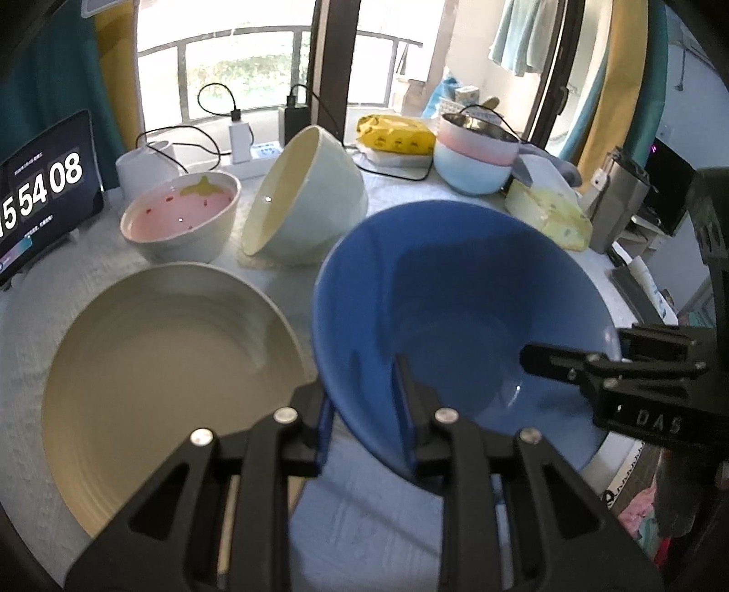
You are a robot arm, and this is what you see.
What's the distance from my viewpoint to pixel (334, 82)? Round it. Approximately 42 centimeters
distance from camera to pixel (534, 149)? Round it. Approximately 42 centimeters
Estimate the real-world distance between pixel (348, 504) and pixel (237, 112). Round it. Approximately 44 centimeters
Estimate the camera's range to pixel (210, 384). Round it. Approximately 15 centimeters
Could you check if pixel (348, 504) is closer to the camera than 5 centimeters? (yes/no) No
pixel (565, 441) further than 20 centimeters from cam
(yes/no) No
